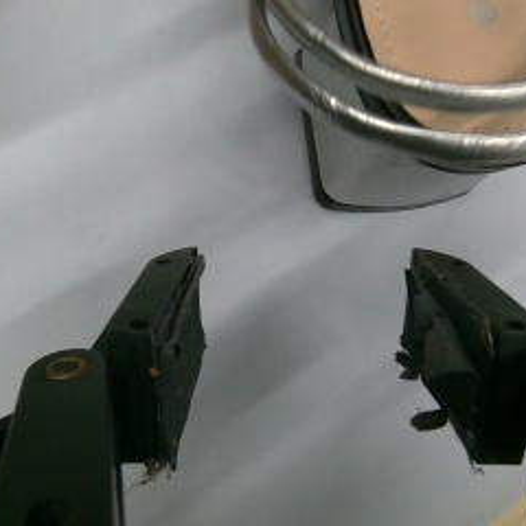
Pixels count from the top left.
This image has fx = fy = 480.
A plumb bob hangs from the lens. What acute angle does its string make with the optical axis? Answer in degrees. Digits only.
12
